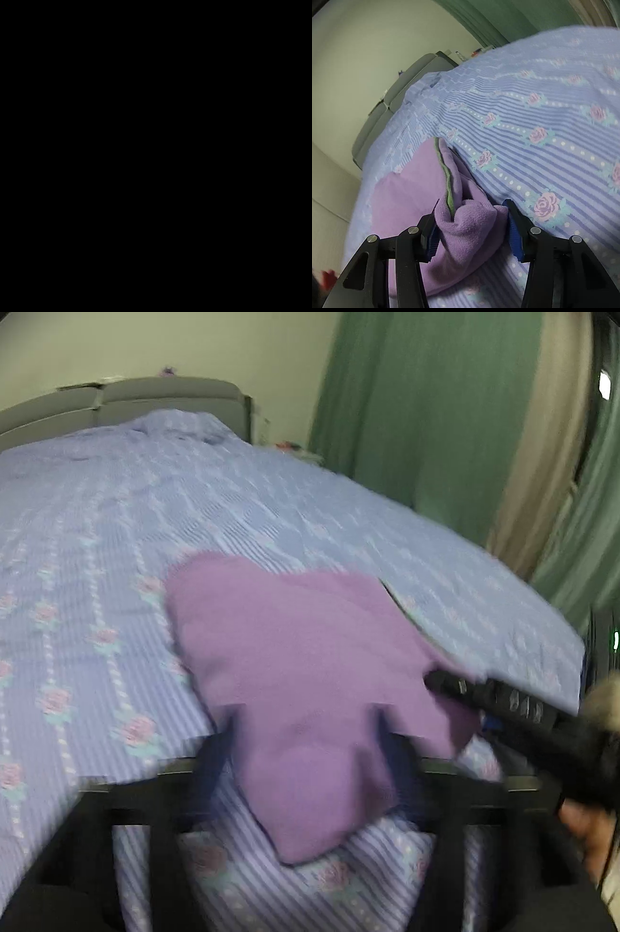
Query: Which of the spot at pixel (488, 149) or the spot at pixel (510, 56) is the shorter distance from the camera? Tell me briefly.
Result: That's the spot at pixel (488, 149).
Query: Which of the spot at pixel (513, 159) or the spot at pixel (443, 103) is the shorter distance from the camera? Tell me briefly.
Result: That's the spot at pixel (513, 159).
Query: Which of the spot at pixel (511, 130) or the spot at pixel (441, 174) is the shorter distance from the camera? Tell me briefly.
Result: That's the spot at pixel (441, 174).
Query: From where this photo was taken, how far away is the spot at pixel (431, 146)? Tell me briefly.
Result: Looks like 0.177m.
